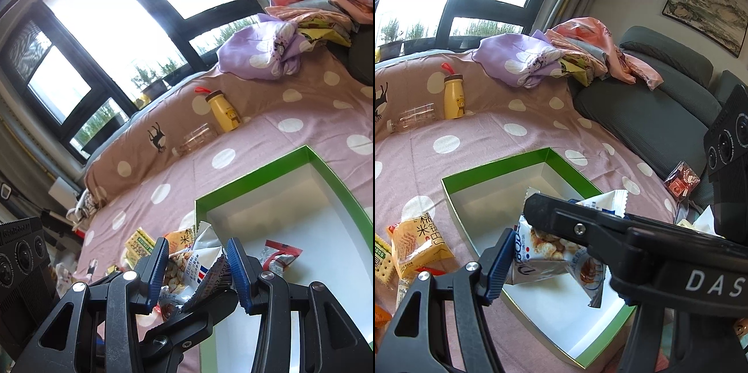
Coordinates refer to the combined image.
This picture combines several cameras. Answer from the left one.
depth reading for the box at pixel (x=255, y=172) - 10 inches
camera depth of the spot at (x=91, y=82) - 39 inches
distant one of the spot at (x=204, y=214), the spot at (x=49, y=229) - the spot at (x=49, y=229)
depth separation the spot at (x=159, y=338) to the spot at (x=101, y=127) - 49 inches
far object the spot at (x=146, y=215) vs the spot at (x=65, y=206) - the spot at (x=65, y=206)
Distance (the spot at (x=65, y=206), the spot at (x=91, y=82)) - 37 inches
